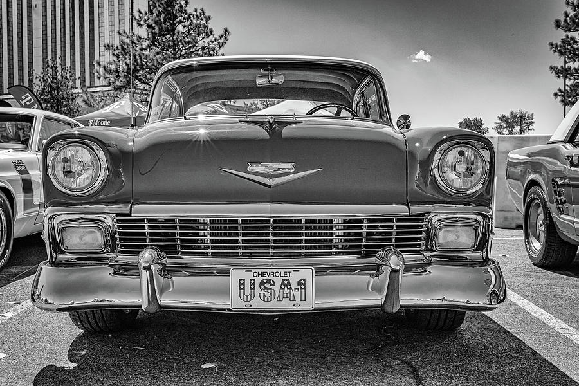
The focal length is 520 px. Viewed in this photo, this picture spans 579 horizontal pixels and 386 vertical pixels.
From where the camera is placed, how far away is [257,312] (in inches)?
82.9

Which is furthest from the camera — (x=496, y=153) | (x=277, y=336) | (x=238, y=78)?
(x=496, y=153)

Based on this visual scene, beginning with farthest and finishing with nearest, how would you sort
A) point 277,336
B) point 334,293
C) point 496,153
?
point 496,153 → point 277,336 → point 334,293

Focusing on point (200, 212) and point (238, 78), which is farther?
point (238, 78)

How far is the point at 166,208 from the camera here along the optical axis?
7.21ft

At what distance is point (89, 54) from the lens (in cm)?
5306

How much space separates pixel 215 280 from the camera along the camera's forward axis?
6.97 ft

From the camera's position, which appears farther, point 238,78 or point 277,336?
point 238,78

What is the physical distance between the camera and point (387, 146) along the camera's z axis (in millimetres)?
2344

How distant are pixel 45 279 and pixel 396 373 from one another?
1.57 meters

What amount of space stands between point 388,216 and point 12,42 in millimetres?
60310

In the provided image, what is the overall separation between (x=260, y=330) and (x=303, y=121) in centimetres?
117

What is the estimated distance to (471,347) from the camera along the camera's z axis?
104 inches

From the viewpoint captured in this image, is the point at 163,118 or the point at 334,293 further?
the point at 163,118

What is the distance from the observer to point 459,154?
2348 mm

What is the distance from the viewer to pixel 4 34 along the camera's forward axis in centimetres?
5244

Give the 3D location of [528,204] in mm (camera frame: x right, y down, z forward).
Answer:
(2206, 110, 4812)

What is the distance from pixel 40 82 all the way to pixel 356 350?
35267mm

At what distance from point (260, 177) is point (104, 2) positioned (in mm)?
55186

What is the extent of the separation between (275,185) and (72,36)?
58.1 meters

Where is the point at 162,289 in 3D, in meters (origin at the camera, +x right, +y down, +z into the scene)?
(-0.52, 0.39, 2.13)

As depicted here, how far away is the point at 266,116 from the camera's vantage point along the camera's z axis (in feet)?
8.50

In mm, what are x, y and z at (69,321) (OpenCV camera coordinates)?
(-1281, 748, 3041)
